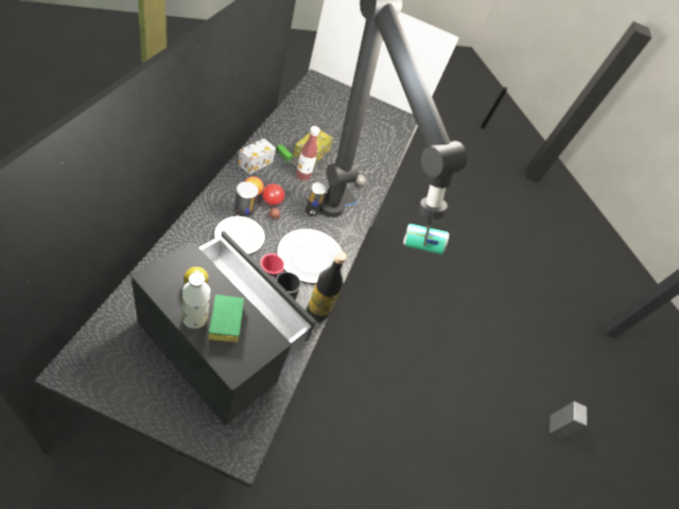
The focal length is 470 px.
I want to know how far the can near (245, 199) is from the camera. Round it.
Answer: Roughly 1.6 metres
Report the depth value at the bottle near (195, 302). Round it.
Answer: Roughly 1.0 metres
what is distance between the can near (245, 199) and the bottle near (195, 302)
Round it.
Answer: Roughly 0.7 metres
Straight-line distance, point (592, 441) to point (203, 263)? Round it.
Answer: Roughly 2.3 metres
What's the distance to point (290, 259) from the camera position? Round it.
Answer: Roughly 1.6 metres
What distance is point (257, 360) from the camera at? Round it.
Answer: Roughly 1.1 metres
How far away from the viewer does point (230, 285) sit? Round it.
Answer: Roughly 1.2 metres
